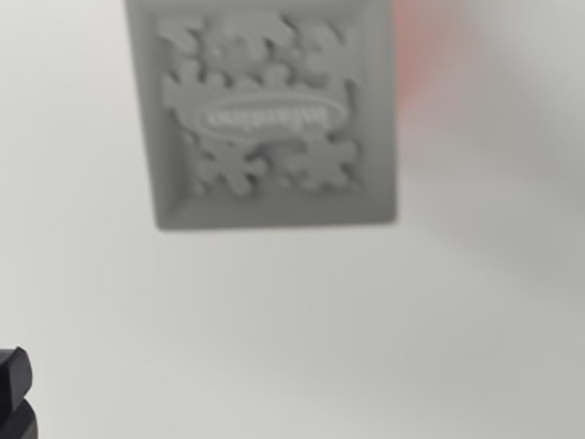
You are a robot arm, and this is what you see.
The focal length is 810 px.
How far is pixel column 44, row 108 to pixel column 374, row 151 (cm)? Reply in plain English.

Pixel column 374, row 151 lies at a distance from pixel column 44, row 108 of about 15.5 centimetres.

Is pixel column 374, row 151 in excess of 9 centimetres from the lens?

Yes.

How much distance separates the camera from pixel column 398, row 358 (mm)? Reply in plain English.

Seen from the camera, pixel column 398, row 358 lies at a depth of 309 millimetres.

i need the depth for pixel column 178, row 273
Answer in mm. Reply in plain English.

The z-distance from the camera to pixel column 178, row 273 is 306 millimetres.

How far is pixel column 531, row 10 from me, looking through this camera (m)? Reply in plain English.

Pixel column 531, row 10 appears at a camera distance of 0.259 metres.

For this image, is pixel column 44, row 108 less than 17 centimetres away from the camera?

No.

